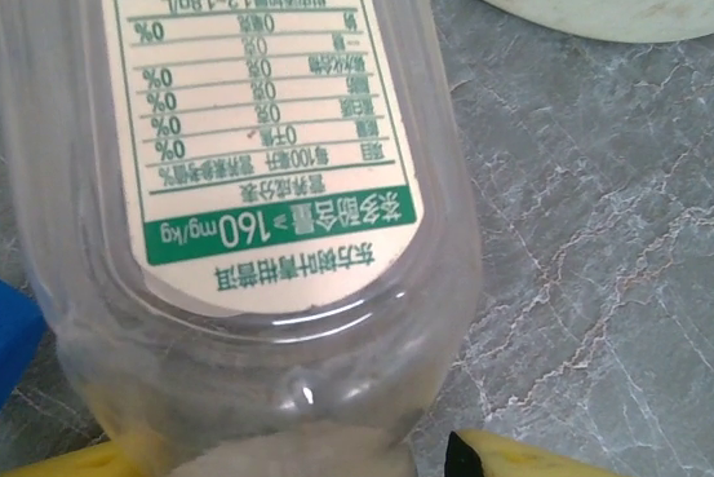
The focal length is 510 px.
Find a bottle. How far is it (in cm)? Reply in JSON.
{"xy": [242, 185], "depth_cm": 6.8}
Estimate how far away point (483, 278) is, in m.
0.124
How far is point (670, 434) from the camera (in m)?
0.131
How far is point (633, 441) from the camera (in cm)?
12.8
